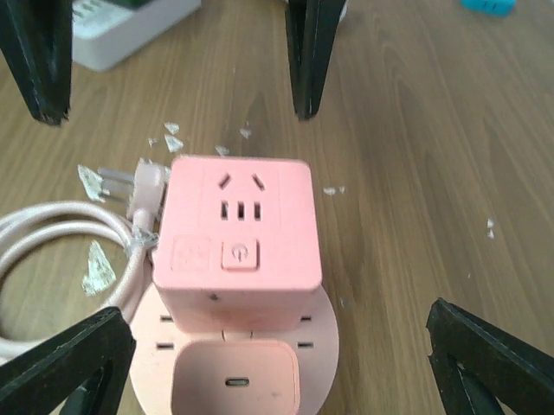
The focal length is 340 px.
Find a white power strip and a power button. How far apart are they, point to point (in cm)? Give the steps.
White power strip: pixel (110, 32), depth: about 28.3 cm
Power button: pixel (239, 257), depth: about 11.8 cm
Gap across the image: about 21.0 cm
Depth gap = 28.3 - 11.8 = 16.5 cm
Total distance = sqrt(gap across the image^2 + depth gap^2) = sqrt(21.0^2 + 16.5^2) = 26.7 cm
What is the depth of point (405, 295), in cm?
21.5
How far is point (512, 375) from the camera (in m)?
0.062
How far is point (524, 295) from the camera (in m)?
0.224
